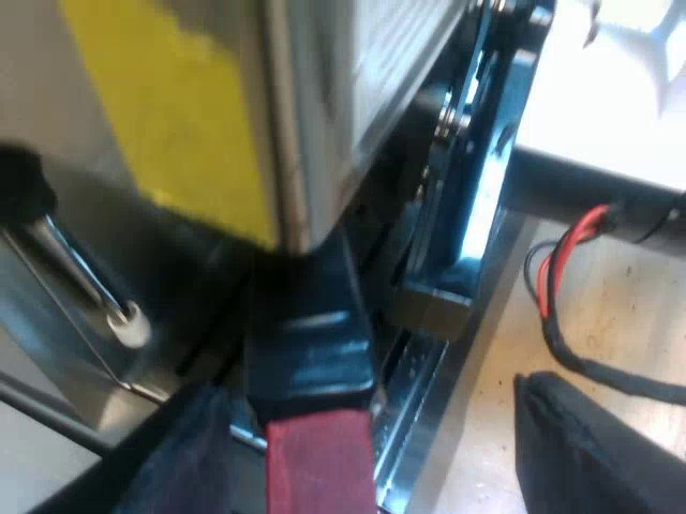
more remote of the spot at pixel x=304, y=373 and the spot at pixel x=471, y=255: the spot at pixel x=471, y=255
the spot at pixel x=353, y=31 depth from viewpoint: 8.1 cm
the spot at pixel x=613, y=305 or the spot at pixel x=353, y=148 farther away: the spot at pixel x=613, y=305
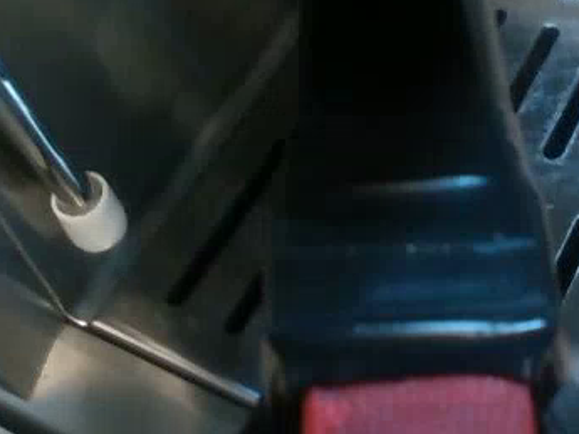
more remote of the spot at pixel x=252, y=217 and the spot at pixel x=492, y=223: the spot at pixel x=252, y=217
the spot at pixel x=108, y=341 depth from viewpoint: 24.0 cm
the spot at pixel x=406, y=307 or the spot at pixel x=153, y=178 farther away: the spot at pixel x=153, y=178
